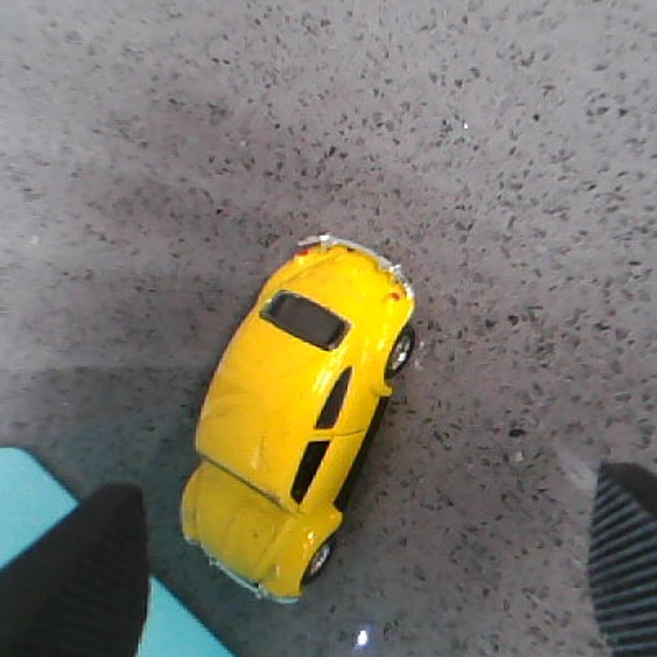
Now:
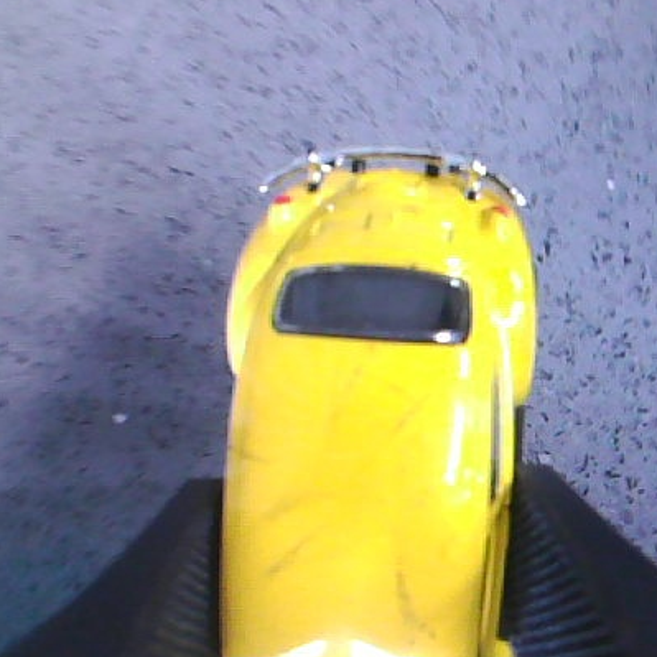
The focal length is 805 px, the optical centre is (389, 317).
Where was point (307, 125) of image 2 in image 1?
[314, 2]
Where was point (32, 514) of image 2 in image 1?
[113, 370]
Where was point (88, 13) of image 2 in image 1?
out of view
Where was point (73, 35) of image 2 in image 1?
out of view
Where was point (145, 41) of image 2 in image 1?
out of view
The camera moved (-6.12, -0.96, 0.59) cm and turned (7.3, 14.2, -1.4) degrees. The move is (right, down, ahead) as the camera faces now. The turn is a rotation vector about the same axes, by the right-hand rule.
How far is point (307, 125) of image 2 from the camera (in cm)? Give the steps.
Match in image 1: (314, 2)
Lens distortion: small
Corrected for the turn = (314, 2) rotated by (-7.3, -14.2, 1.4) degrees = (118, 98)
Parallax in x = 118 - 307 = -189 px
Pixels from centre = 118 - 389 = -271 px
Depth = (focal length * move right - pixels from centre * move ahead) / parallax = (805 * (-6.12) - (-271) * 0.59) / (-189) = (-4926.6 - (-159.89)) / (-189) = -4766.71 / (-189) = 25.2 cm
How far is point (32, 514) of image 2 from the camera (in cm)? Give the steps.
Match in image 1: (113, 370)
Lens distortion: small
Corrected for the turn = (113, 370) rotated by (-7.3, -14.2, 1.4) degrees = (-147, 478)
Parallax in x = -147 - 32 = -179 px
Pixels from centre = -147 - 389 = -536 px
Depth = (focal length * move right - pixels from centre * move ahead) / parallax = (805 * (-6.12) - (-536) * 0.59) / (-179) = (-4926.6 - (-316.24)) / (-179) = -4610.36 / (-179) = 25.8 cm
